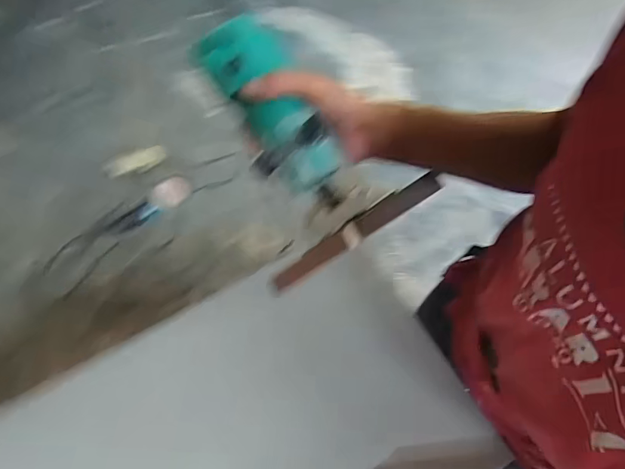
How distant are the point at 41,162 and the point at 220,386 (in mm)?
1742

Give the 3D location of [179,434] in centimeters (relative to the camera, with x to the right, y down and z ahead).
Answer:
(-20.4, 31.2, 72.6)

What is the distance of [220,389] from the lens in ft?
2.441

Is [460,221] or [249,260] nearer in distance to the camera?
[460,221]

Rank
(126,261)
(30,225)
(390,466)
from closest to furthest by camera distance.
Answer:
(390,466) → (126,261) → (30,225)

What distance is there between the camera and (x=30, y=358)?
1972mm

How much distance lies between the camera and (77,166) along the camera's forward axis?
210.2 cm

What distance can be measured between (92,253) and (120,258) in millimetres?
202

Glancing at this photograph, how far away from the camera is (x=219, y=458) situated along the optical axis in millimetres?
720

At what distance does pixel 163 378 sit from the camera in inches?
29.08

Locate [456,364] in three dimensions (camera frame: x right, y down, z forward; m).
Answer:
(0.202, 0.180, 0.598)

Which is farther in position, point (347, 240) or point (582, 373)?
point (347, 240)

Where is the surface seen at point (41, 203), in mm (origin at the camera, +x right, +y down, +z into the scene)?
(-1180, -142, 2100)

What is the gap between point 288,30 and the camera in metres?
2.177

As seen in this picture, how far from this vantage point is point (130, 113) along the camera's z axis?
2032 mm

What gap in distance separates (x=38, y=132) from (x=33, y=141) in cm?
4.2

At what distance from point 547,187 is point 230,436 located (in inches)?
25.24

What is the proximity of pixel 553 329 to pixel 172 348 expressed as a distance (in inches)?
23.84

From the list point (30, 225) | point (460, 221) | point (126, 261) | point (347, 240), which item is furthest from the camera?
point (30, 225)

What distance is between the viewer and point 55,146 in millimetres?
2044

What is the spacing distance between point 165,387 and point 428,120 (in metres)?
0.585

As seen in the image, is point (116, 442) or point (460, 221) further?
point (460, 221)

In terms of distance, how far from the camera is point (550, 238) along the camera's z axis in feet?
0.900
